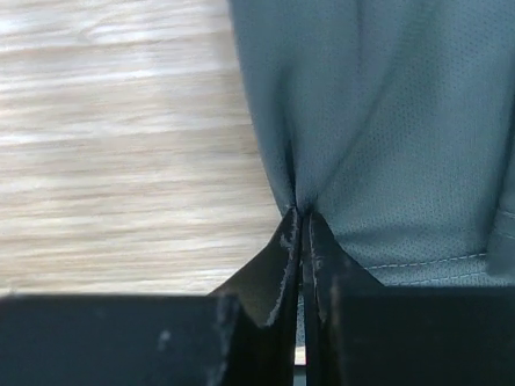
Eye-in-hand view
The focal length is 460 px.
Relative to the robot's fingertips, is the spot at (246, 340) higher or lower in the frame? lower
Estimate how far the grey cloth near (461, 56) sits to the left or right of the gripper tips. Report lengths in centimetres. right: 4.5 centimetres
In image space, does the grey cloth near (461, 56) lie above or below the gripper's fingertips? above
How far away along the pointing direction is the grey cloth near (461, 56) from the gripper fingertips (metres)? ~0.024 metres
